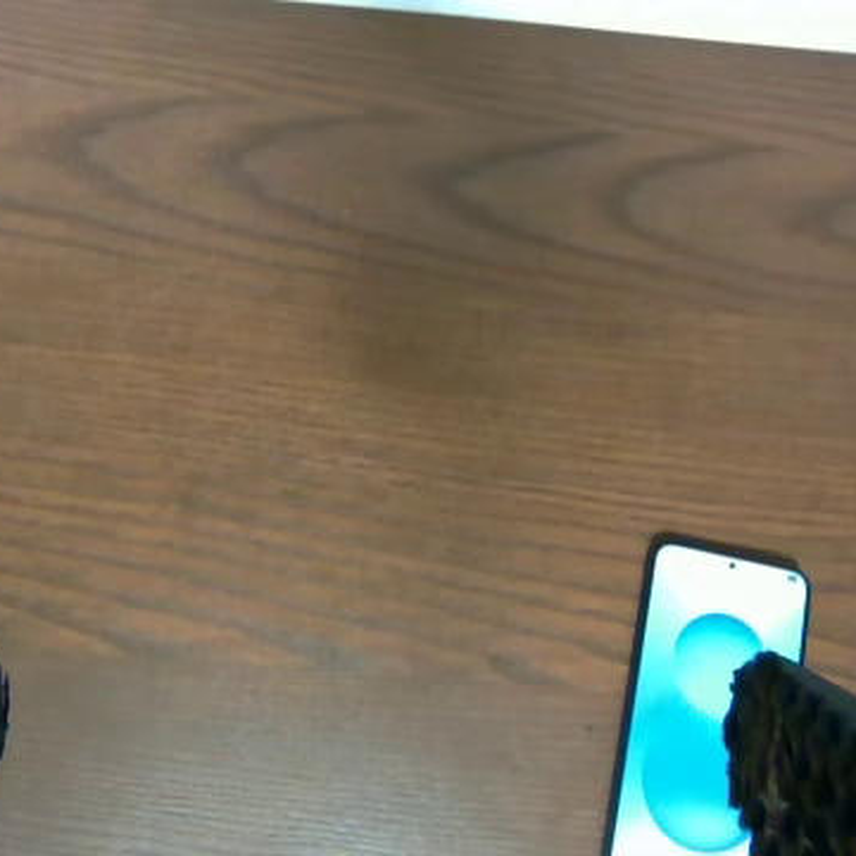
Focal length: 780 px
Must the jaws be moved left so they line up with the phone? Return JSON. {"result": false}
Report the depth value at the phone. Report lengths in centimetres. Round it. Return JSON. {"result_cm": 35}
